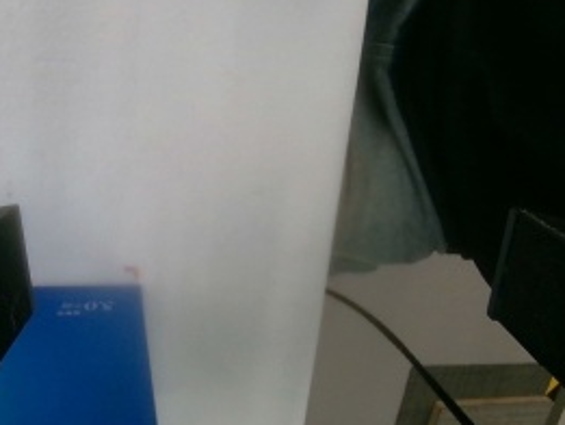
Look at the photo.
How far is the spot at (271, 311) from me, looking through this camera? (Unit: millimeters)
356 mm
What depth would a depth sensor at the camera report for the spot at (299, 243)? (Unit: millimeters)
345 mm
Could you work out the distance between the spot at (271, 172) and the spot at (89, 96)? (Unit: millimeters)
126 mm
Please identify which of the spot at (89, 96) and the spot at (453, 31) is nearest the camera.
The spot at (89, 96)
